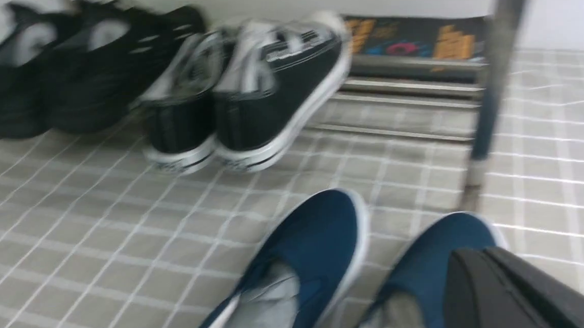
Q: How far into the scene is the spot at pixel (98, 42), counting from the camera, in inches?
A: about 19.9 in
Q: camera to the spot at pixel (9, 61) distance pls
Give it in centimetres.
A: about 49.2 cm
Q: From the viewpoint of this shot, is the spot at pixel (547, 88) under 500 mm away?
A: no
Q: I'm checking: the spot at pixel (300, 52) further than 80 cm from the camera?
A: no
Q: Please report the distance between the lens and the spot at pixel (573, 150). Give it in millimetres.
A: about 502 mm
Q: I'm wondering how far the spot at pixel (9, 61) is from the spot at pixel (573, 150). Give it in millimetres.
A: about 608 mm
